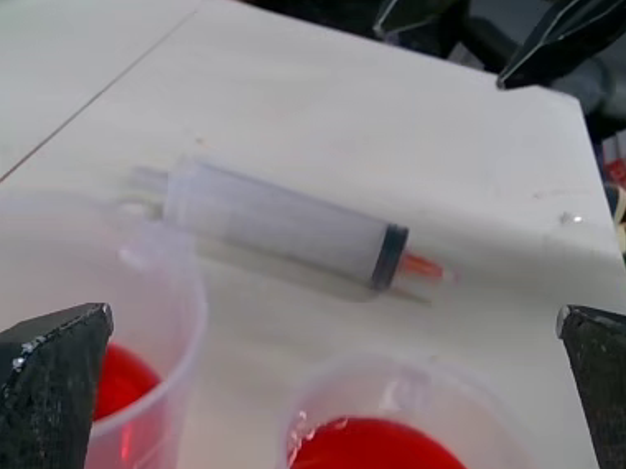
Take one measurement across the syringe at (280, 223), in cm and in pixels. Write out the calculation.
True size ≈ 18.7 cm
Endpoints: (132, 176), (441, 275)
Size in pixels = √((441 - 132)² + (275 - 176)²) = 324 px
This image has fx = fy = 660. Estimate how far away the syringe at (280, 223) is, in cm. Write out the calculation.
Depth = focal length × true size / size in pixels = 660 × 18.7 / 324 = 38.1 cm
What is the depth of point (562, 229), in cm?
43.5
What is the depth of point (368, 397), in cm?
20.2
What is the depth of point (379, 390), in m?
0.203
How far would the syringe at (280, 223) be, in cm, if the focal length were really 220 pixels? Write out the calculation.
Depth = focal length × true size / size in pixels = 220 × 18.7 / 324 = 12.7 cm
